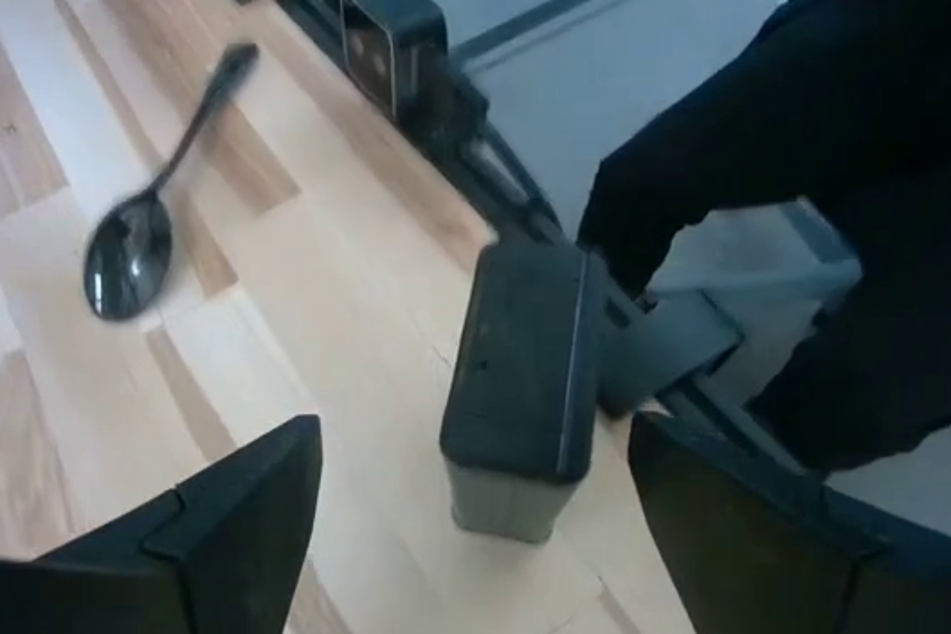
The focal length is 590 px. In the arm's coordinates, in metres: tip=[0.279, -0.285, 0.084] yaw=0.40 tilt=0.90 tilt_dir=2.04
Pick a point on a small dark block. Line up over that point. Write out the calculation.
Small dark block: at (523, 388)
Going straight down, the gripper lands at: (487, 445)
Error right in the picture ≈ 0.009 m
Error up in the picture ≈ 0.013 m
Picture right, in the arm's axes = (cos(yaw), sin(yaw)) = (cos(0.40), sin(0.40)) = (0.921, 0.389)
Picture up, in the arm's axes = (-sin(yaw), cos(yaw)) = (-0.389, 0.921)
Move = error right × picture right + error up × picture up = 0.009 × (0.921, 0.389) + 0.013 × (-0.389, 0.921) = (0.003, 0.015) m
Goal = tip + move = (0.279, -0.285) + (0.003, 0.015) = (0.282, -0.270) m
Length of the move = √(0.003² + 0.015²) = 0.015 m
Lined up before moving (within 0.02 m)? 0.015 < 0.02, so yes
